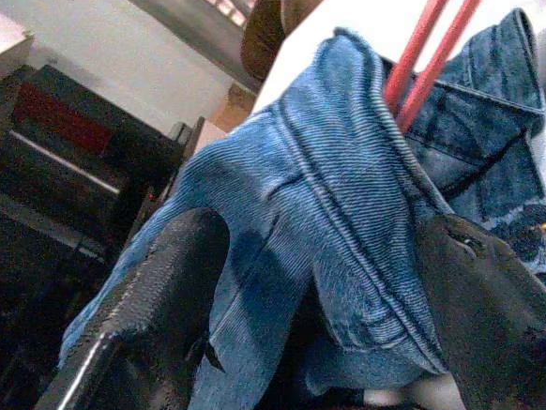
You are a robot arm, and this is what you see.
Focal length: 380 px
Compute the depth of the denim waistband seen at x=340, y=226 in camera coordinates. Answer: Around 4.3 inches
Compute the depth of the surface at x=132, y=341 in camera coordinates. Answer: Around 2.3 inches
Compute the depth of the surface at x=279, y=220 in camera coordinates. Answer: Around 4.9 inches
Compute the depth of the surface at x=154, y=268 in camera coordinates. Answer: Around 2.7 inches
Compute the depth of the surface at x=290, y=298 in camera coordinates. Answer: Around 4.7 inches
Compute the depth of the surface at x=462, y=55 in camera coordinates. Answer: Around 8.9 inches
